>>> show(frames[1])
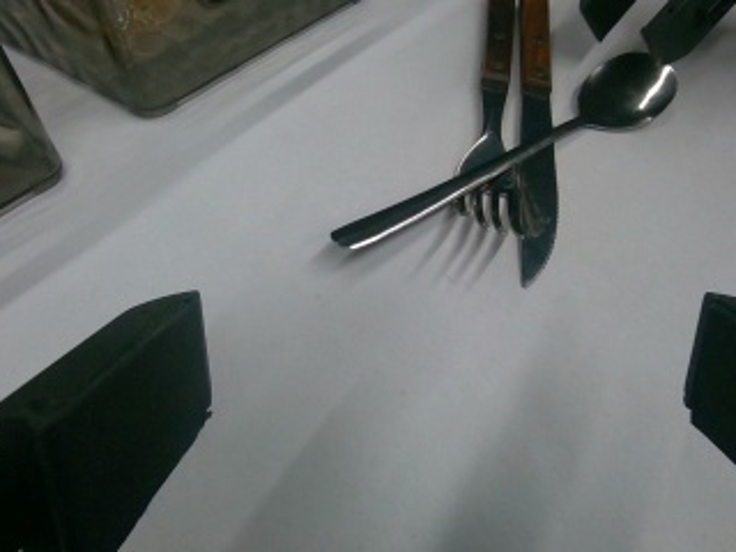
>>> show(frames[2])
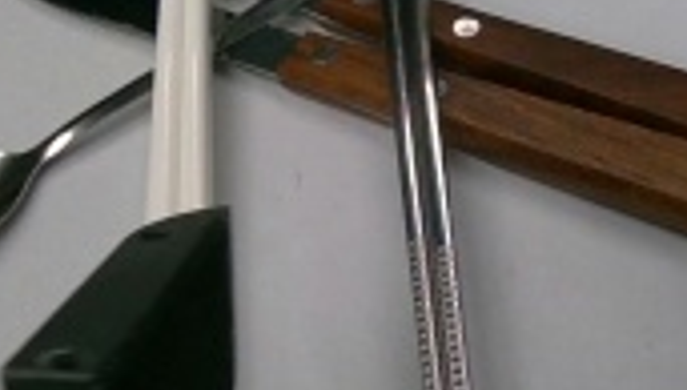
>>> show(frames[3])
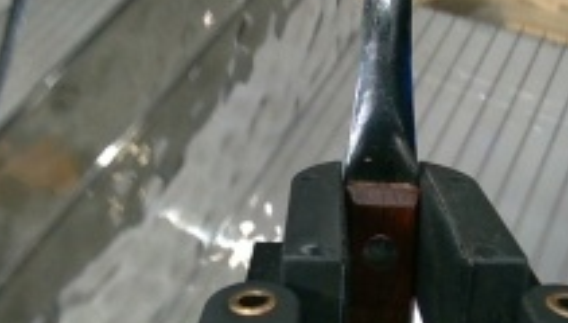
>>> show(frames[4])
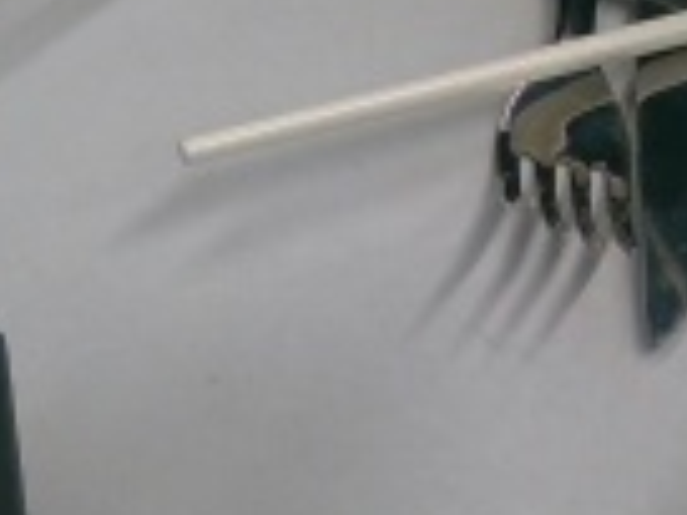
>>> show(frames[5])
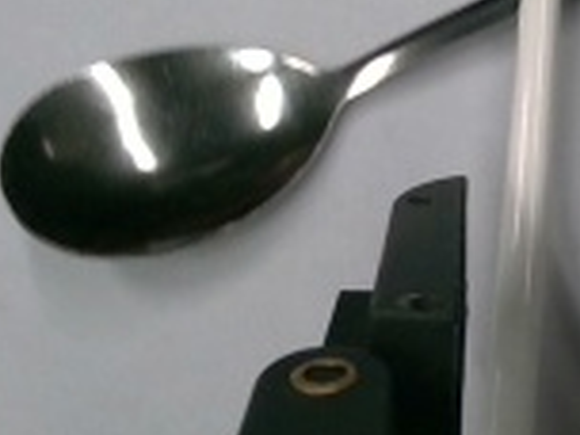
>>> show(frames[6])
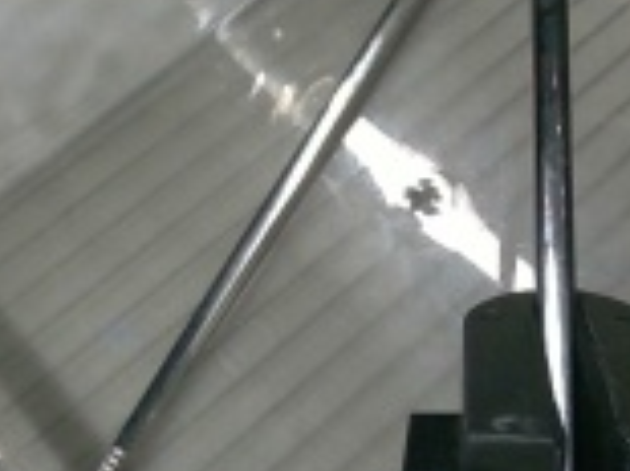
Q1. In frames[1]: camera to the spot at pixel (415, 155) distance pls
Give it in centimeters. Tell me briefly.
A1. I'd estimate 19.7 centimeters.

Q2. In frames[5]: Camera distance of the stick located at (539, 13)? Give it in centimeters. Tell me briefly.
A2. Estimated at 12.1 centimeters.

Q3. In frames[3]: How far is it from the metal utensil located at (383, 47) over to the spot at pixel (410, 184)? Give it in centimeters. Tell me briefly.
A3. Straight line: 2.3 centimeters.

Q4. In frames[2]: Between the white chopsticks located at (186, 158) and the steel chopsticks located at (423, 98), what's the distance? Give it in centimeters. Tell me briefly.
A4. That's roughly 5.0 centimeters.

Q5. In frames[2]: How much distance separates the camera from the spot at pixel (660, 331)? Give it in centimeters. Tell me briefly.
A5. Depth: 14.9 centimeters.

